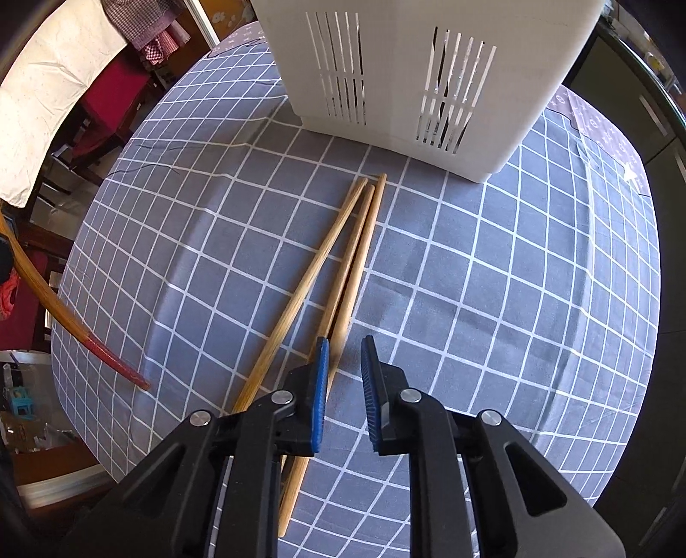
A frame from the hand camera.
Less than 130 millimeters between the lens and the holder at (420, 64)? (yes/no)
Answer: yes
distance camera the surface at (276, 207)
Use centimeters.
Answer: About 15.3 centimeters from the camera.
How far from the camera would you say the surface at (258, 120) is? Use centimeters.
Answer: About 17.0 centimeters.
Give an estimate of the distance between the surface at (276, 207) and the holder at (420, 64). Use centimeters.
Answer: Best guess: 11.3 centimeters.
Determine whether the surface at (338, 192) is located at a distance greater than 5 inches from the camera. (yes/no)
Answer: yes
